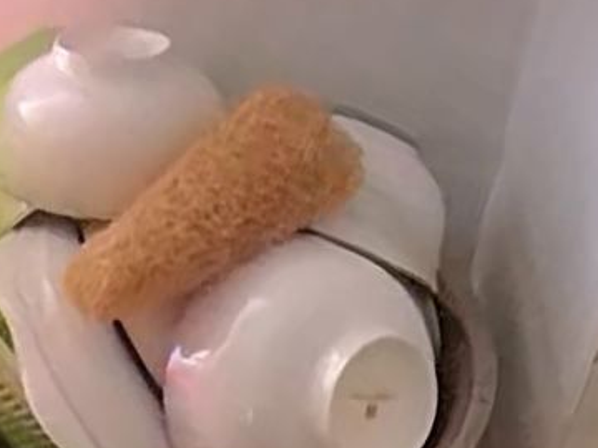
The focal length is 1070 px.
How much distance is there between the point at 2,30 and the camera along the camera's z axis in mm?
650

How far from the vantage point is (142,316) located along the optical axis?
0.463m

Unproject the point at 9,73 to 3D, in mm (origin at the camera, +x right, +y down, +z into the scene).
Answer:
(-146, -76, 530)

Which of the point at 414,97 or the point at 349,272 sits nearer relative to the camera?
the point at 349,272

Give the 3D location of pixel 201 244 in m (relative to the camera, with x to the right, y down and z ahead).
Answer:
(-0.041, 0.009, 0.451)

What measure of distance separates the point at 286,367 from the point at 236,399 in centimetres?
2.8

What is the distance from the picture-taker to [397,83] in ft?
2.720

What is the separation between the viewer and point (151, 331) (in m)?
0.464

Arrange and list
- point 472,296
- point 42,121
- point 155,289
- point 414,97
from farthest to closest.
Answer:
point 414,97 > point 472,296 > point 42,121 > point 155,289

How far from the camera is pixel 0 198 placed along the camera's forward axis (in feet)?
1.772

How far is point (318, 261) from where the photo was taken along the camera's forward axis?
1.563ft

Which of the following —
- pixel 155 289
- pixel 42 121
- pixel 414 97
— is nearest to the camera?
pixel 155 289

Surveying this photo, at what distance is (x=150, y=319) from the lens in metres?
0.462

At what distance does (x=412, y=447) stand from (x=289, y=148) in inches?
5.47

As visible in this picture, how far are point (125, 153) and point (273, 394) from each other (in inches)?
4.95

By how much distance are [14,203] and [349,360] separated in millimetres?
197

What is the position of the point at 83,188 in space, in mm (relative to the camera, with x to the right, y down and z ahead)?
(-101, -17, 498)

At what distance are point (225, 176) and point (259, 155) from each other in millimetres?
21

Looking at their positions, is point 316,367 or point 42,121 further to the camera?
point 42,121

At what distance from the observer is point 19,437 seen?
508 mm

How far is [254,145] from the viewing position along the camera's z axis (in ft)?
1.562

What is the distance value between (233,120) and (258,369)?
11.3 centimetres
